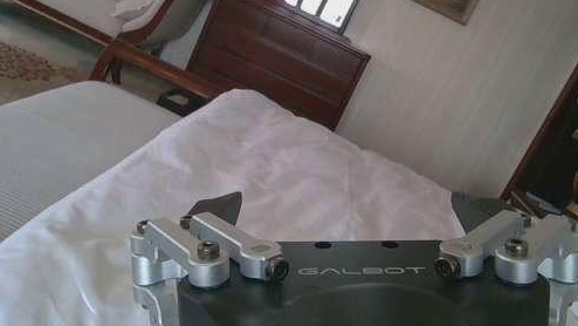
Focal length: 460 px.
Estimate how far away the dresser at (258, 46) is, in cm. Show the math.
Real span: about 115.0 cm
Opposite edges: (205, 24), (354, 86)
Apparent span = sqrt((354 - 205)^2 + (86 - 24)^2) = 161 px
Distance from the camera = focal length * real span / apparent span = 460 * 115.0 / 161 = 328.6 cm
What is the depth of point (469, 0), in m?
3.63
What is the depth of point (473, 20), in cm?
366.2
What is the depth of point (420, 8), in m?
3.66
